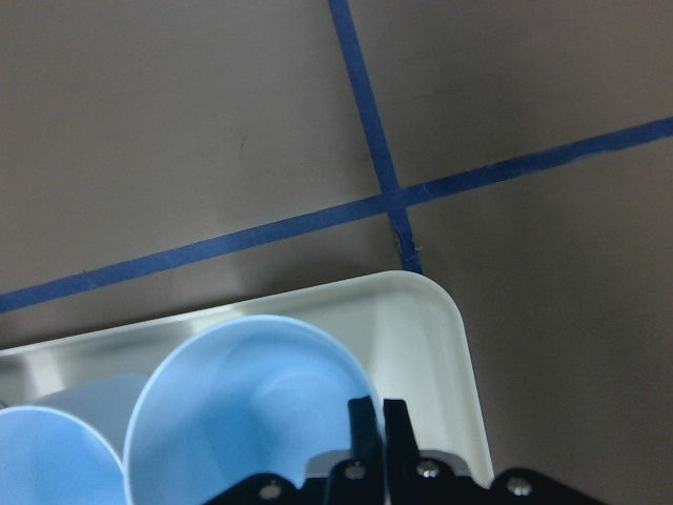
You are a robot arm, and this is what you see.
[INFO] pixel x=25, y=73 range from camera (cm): 26.0
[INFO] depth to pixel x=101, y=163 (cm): 26.1
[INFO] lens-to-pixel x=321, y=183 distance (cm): 26.1
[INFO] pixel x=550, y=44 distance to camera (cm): 25.8
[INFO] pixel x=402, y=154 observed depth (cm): 26.0
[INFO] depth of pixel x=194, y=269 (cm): 26.3
